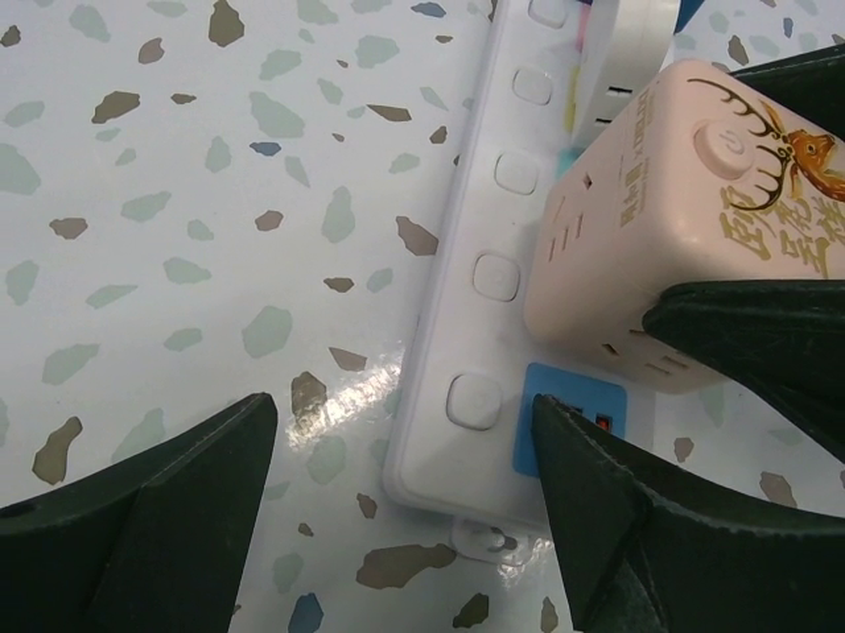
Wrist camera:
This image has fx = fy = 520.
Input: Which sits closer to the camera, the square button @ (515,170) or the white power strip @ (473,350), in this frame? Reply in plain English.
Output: The white power strip is nearer the lens.
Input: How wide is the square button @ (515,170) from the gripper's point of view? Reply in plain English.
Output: My estimate is 15 mm.
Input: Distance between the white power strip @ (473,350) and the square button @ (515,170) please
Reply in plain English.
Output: Around 68 mm, point to point.
